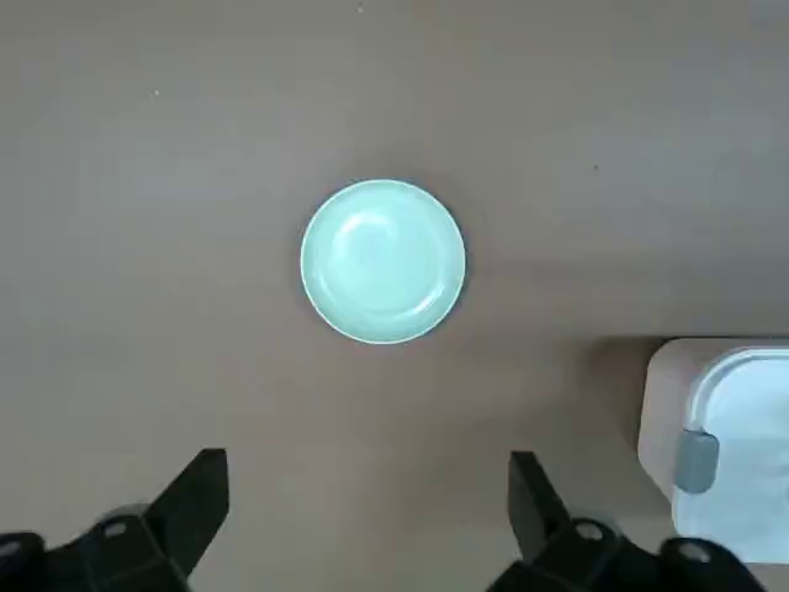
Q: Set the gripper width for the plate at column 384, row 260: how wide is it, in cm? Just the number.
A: 20.2
